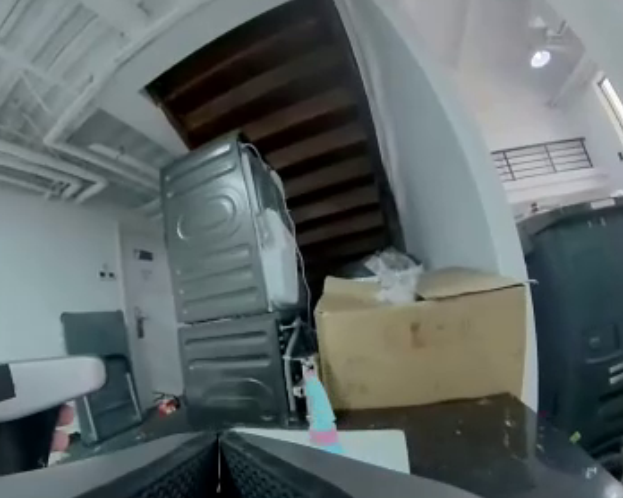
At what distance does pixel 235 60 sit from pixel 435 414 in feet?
6.341

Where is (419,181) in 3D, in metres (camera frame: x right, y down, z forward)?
(0.636, -0.393, 1.623)

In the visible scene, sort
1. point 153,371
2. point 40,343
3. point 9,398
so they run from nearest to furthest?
point 9,398, point 40,343, point 153,371

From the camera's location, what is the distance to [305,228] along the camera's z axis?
2.599 metres

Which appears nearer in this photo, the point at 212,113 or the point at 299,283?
the point at 299,283

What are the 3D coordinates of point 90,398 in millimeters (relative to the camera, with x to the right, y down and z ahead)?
(-1569, 1080, 1335)

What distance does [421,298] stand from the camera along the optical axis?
0.746 meters

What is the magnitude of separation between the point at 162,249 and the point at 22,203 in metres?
1.602

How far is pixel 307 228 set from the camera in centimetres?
259.5

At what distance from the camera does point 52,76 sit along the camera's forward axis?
3.471 ft

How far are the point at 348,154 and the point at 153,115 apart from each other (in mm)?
1446

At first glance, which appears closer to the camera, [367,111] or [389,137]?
[367,111]

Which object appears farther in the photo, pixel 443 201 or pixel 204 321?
pixel 443 201

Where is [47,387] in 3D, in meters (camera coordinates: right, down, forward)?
(-0.140, 0.073, 0.088)

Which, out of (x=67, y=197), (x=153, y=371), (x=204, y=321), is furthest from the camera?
(x=153, y=371)

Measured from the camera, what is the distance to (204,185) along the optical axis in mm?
1163

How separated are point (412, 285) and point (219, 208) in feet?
2.669

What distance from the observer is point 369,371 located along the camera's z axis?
0.670m

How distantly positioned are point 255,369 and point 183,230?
0.704 meters

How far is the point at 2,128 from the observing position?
1.115 meters

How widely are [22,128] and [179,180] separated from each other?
1.575 m

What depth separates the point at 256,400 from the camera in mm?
960

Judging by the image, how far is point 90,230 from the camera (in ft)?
6.514
